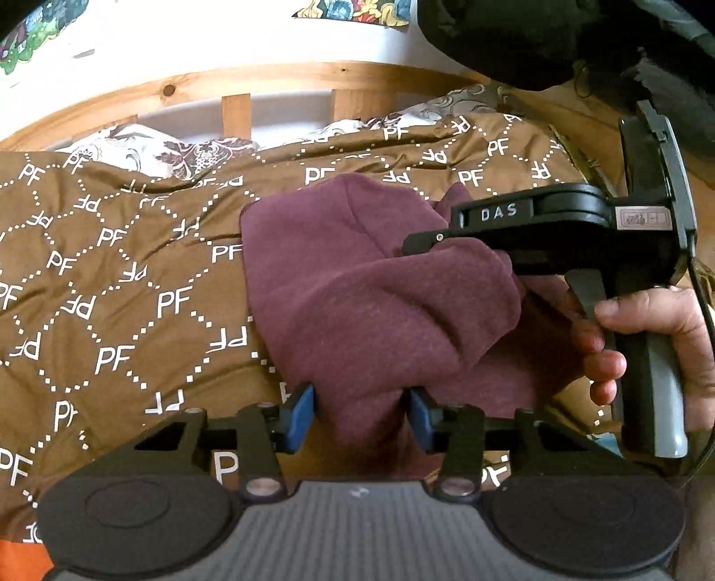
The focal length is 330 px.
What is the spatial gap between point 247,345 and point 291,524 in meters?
0.20

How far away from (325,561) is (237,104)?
1.820ft

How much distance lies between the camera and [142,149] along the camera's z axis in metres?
0.36

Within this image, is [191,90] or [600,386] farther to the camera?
[191,90]

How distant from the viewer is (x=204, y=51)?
14.86 inches

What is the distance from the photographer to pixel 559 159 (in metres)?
0.36

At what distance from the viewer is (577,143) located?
0.44 metres

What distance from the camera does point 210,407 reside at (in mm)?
199

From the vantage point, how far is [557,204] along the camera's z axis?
0.12 meters

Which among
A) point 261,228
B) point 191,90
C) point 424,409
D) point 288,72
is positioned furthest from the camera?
point 288,72

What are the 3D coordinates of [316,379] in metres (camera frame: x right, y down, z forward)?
(-0.019, 0.030, 0.140)

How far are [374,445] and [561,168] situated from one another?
426 mm

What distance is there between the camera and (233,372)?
22.3 centimetres

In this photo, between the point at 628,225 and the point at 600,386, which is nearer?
the point at 628,225

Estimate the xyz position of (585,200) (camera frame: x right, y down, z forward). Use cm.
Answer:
(9.8, -4.7, 11.5)

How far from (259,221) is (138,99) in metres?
0.35

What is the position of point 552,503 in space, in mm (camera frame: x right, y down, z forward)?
(37, 37, 48)

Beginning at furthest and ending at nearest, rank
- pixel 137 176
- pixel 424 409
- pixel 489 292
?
1. pixel 137 176
2. pixel 489 292
3. pixel 424 409

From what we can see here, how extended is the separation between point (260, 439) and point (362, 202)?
21.3 cm

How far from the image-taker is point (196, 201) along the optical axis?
31.3 cm

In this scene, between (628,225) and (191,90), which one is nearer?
(628,225)

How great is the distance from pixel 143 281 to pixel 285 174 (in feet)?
0.63

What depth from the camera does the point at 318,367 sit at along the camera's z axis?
0.14 meters
